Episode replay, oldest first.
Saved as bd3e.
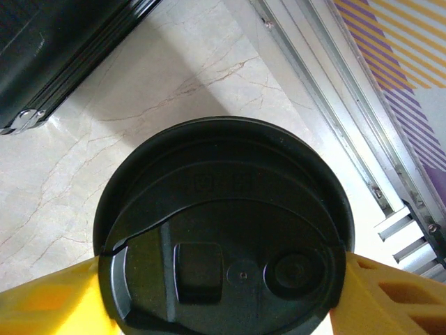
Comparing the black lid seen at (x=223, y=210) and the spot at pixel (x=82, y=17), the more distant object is the spot at pixel (x=82, y=17).
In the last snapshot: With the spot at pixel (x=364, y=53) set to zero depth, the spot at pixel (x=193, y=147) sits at -5.4 inches.
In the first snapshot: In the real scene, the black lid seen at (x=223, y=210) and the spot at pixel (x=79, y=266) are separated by 1.9 inches, point to point.
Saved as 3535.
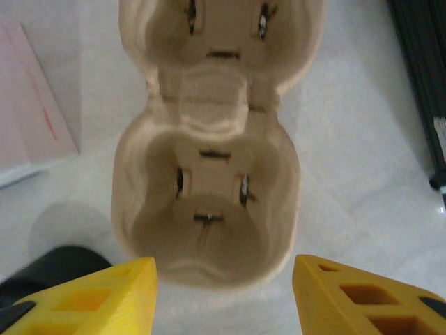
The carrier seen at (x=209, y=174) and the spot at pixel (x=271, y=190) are 2.1 inches apart.
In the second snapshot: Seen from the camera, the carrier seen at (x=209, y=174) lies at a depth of 7.5 inches.
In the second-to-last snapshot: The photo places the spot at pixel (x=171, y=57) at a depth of 7.0 inches.
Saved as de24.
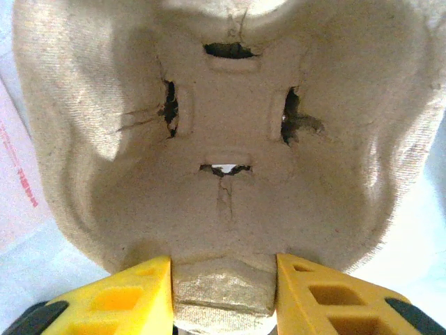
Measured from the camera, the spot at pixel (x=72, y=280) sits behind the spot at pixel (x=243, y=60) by 4.5 inches.
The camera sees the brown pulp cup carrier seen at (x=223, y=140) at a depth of 4.4 inches.
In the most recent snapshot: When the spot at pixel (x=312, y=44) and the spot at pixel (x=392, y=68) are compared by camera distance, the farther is the spot at pixel (x=312, y=44).
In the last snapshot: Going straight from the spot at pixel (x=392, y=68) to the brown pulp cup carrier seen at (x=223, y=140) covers 2.4 inches.
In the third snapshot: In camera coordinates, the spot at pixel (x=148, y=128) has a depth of 3.9 inches.
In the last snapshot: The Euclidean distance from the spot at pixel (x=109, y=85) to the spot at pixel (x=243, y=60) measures 1.9 inches.
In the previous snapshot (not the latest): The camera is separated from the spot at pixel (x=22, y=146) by 6.8 inches.
